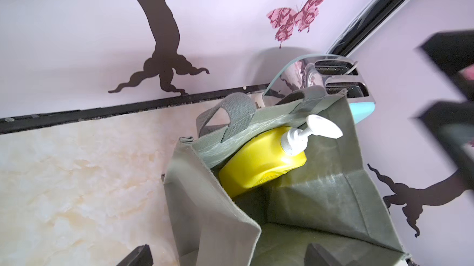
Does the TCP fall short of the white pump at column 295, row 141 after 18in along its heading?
nope
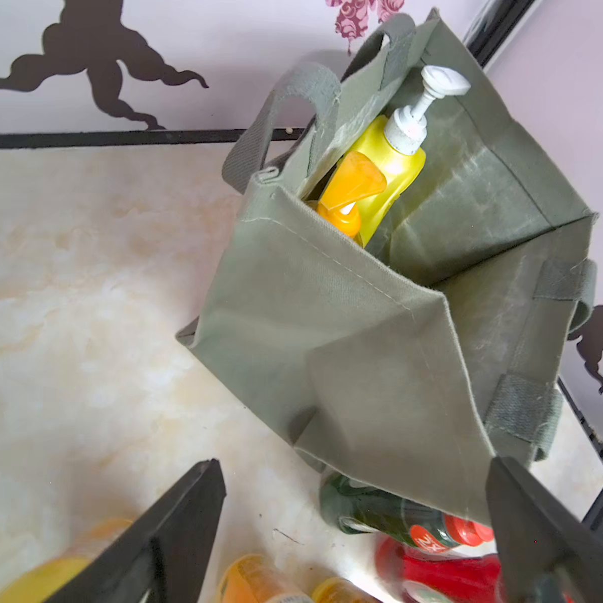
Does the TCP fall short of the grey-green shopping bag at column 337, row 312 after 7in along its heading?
nope
